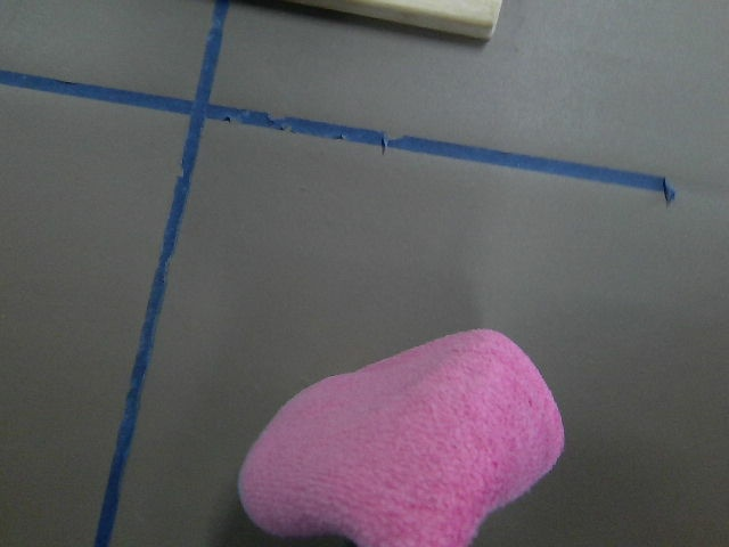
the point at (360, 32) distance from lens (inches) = 13.9
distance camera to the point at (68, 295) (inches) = 13.6
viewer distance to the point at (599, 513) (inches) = 12.6
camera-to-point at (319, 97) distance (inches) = 13.8
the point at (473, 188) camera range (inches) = 13.4
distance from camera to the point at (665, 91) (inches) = 13.4
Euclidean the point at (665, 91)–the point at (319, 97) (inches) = 8.9
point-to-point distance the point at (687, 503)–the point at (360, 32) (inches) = 14.3
